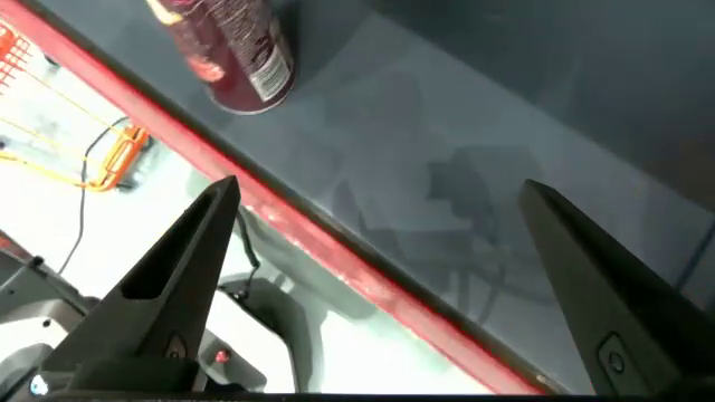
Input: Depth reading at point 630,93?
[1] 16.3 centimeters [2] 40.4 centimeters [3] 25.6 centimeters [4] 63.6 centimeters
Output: 3
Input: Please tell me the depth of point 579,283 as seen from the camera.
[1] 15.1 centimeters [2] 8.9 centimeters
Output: 2
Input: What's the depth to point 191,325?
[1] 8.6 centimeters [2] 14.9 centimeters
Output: 1
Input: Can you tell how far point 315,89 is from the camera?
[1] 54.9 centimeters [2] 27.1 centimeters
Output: 2
